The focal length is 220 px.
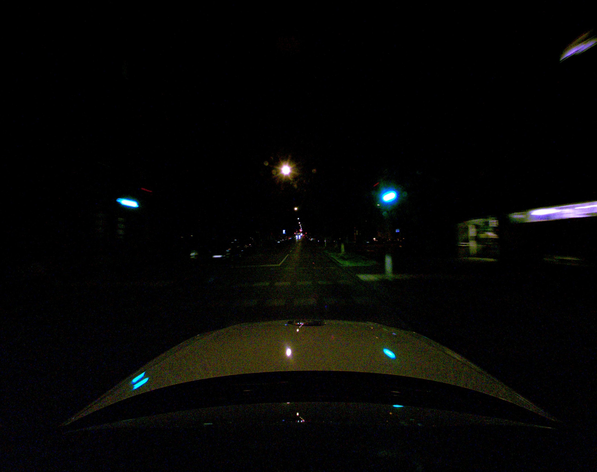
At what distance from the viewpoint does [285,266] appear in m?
11.4

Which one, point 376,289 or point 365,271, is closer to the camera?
point 376,289

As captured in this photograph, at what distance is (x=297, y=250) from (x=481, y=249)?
16.1m

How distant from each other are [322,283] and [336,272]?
87.9 inches

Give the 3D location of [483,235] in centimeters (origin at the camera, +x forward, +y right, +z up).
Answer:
(1470, 1187, -7)

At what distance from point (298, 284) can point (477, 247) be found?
1366cm

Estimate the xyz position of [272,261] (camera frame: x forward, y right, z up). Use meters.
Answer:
(14.19, -1.90, -1.67)

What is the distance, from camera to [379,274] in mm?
8323

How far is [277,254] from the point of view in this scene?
783 inches

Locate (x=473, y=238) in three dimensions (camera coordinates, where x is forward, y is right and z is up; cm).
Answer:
(1377, 1052, -22)

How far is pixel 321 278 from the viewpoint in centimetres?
806

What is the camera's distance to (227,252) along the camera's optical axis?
1449 centimetres

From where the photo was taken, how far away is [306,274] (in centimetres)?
889

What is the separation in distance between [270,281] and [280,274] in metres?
1.52

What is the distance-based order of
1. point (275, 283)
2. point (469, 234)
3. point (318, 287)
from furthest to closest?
point (469, 234)
point (275, 283)
point (318, 287)

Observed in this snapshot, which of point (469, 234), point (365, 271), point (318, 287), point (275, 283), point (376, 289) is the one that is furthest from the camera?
point (469, 234)

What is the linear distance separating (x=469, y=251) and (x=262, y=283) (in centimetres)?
1317

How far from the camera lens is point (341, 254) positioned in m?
16.5

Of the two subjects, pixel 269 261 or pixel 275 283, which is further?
pixel 269 261

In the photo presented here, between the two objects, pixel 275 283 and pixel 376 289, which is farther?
pixel 275 283

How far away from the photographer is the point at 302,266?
11233 mm

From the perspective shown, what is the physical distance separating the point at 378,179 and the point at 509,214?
8.00 m

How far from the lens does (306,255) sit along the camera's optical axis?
18494mm
